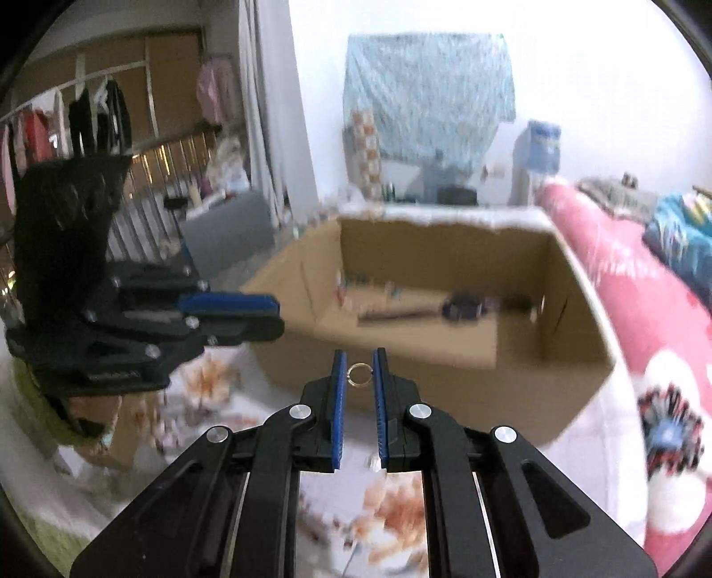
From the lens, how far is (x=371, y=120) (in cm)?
177.8

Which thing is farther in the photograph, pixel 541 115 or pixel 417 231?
pixel 541 115

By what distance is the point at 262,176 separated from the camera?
1737 millimetres

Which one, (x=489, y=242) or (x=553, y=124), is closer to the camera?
(x=489, y=242)

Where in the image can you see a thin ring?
(359,374)

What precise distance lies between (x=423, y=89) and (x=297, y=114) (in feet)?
3.139

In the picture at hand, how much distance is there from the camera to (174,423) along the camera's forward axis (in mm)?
242

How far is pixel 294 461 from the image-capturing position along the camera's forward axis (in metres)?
0.067

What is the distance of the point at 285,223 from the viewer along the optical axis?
202.4 cm

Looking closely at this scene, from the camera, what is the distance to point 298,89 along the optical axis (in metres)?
1.409

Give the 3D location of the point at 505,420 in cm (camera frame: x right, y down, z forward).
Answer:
(11.5, 10.4, 18.6)

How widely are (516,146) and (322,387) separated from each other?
2202 mm

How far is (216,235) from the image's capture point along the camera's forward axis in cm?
144.0

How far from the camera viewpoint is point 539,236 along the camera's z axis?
300 mm

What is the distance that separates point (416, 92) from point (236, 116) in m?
1.480

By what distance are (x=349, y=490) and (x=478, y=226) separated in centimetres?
32.8

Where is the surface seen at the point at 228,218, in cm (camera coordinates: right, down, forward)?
(-81.9, -44.7, 145.3)

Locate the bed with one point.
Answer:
(645, 311)
